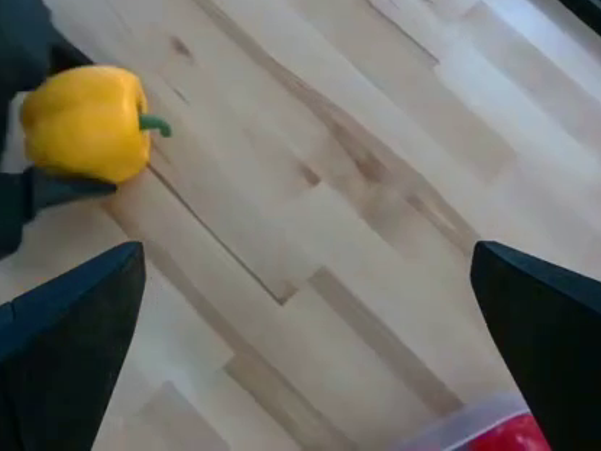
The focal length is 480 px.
how far forward along the tool axis is the yellow pepper at (x=86, y=122) relative to the finger tips
A: 430 mm B: 120 mm C: 281 mm D: 183 mm
=> D
Compute the lateral displacement of the yellow pepper at (x=86, y=122) from the center of the fingertips.
A: right 123 mm B: left 123 mm
=> B
